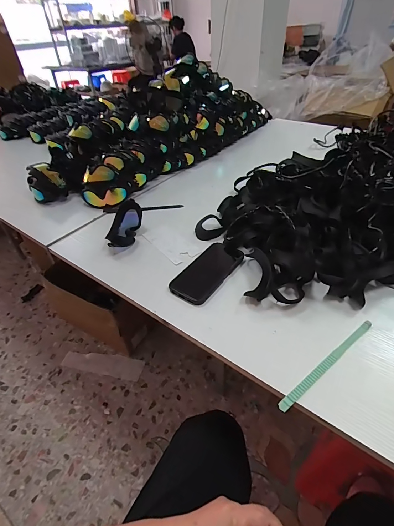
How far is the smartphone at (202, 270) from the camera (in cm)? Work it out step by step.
Edge pixels: (187, 302), (238, 250)
Real span parallel to the image plane ≈ 14.5 cm
Span in pixels = √((238 − 187)² + (302 − 250)²) = 73 px
Focal length ≈ 280 px
Distance = focal length × real span ÷ span in pixels = 280 × 14.5 ÷ 73 = 55.6 cm
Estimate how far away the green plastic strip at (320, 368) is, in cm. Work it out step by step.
Edge pixels: (280, 409), (370, 323)
Real span parallel to the image plane ≈ 18.1 cm
Span in pixels = √((370 − 280)² + (409 − 323)²) = 124 px
Distance = focal length × real span ÷ span in pixels = 280 × 18.1 ÷ 124 = 40.9 cm
